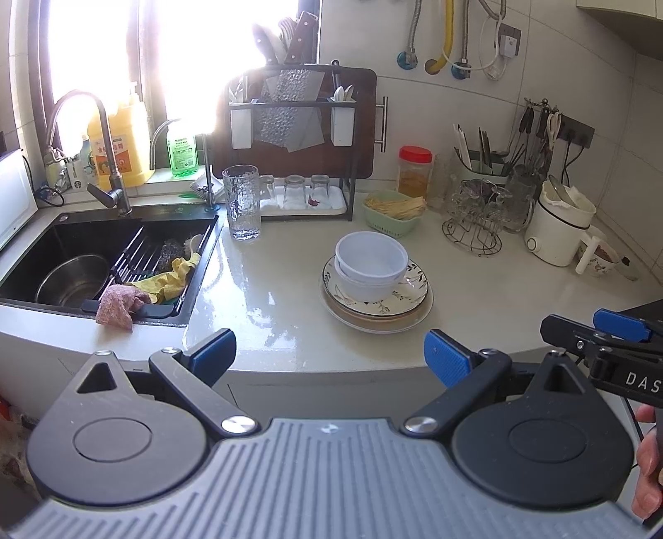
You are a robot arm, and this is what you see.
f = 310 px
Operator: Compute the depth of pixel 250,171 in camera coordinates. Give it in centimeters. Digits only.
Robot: 63.9
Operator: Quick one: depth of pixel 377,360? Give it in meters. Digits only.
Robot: 0.444
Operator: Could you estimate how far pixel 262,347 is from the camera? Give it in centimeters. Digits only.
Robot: 45.2
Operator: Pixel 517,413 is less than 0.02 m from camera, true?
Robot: Nope
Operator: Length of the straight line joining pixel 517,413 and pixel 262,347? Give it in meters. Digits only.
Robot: 0.432
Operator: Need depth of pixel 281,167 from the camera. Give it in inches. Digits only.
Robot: 29.3
